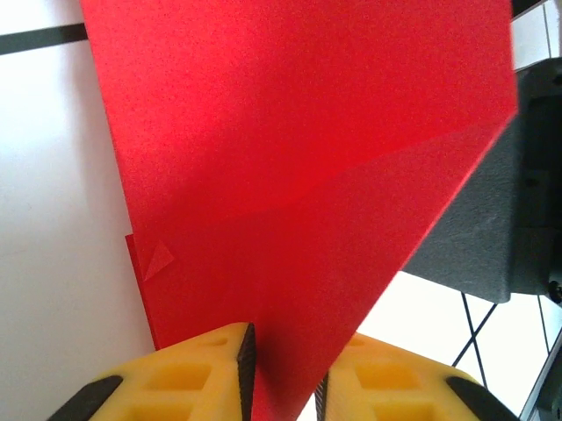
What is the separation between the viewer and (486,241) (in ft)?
0.292

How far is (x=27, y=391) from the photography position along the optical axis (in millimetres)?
80

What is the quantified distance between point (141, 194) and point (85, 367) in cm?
4.6

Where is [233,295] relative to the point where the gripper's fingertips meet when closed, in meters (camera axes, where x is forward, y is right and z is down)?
(0.011, -0.015, -0.009)

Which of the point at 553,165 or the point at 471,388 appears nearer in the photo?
the point at 471,388

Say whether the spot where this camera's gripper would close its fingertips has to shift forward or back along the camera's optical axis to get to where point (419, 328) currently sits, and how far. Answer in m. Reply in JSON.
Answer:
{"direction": "forward", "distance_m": 0.081}

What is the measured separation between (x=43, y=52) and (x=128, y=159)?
30 millimetres

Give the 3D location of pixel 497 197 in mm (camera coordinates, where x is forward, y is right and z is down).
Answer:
(86, 55, -4)

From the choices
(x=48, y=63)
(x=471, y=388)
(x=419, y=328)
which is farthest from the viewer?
(x=419, y=328)

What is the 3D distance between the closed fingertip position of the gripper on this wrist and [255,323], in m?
0.009

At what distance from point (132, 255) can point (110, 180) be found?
2.1 cm

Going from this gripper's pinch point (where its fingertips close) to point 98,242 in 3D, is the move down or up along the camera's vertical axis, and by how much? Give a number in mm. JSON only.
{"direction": "up", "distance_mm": 26}

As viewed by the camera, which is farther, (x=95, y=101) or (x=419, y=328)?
(x=419, y=328)

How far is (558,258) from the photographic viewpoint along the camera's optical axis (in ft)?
0.308

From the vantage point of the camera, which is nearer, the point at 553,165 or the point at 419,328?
the point at 553,165

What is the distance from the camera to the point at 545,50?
0.884ft

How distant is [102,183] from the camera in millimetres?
89

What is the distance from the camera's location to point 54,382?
8.3cm

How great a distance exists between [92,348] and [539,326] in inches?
12.67

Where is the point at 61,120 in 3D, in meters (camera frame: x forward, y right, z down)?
(0.083, -0.053, -0.022)

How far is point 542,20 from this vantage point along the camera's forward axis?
10.38 inches

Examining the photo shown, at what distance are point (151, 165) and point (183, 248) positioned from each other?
0.025 m

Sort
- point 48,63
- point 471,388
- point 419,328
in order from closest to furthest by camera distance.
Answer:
point 471,388
point 48,63
point 419,328

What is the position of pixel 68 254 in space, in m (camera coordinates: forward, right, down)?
(0.085, -0.052, 0.010)

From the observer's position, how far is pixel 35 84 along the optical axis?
0.080 m

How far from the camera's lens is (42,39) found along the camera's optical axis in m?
0.081

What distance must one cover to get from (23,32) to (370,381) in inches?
4.23
